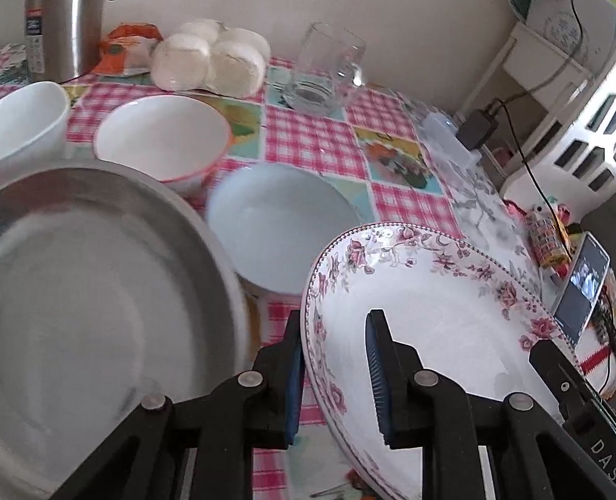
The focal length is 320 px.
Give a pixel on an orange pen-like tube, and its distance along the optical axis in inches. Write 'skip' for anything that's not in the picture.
skip
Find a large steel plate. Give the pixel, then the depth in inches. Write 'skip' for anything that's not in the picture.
[66, 312], 6.0 inches
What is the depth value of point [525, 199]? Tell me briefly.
Approximately 18.6 inches.
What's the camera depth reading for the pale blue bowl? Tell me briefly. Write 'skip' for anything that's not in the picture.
It's about 9.9 inches away.
